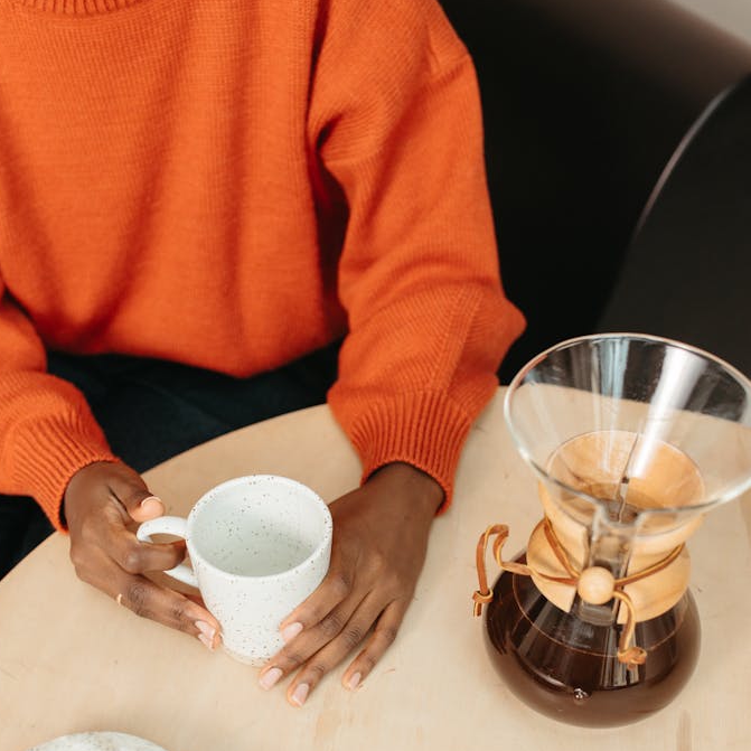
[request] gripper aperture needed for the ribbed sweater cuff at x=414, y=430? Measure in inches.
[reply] 3.3 in.
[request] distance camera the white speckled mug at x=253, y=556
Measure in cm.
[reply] 102.2 cm.
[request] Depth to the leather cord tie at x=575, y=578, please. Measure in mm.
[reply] 915 mm.
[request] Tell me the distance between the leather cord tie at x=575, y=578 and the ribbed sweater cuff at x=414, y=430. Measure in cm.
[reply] 24.8 cm.
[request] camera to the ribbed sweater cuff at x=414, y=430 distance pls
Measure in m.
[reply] 1.131 m.
